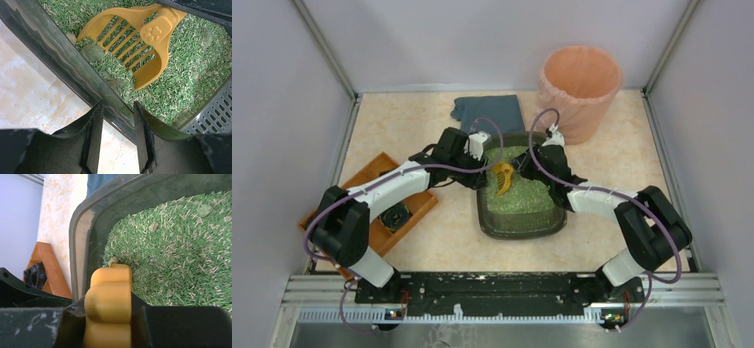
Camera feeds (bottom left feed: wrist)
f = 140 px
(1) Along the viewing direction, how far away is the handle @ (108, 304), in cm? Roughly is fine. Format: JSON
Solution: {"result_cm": 6}
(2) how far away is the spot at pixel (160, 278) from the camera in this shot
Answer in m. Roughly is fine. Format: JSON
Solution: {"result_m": 0.21}
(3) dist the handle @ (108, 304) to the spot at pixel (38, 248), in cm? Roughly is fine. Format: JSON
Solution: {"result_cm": 48}
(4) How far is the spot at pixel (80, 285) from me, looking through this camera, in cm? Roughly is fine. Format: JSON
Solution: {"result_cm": 23}
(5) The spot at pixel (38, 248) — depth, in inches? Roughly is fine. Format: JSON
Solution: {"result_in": 18}
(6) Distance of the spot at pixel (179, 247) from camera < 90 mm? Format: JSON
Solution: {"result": false}
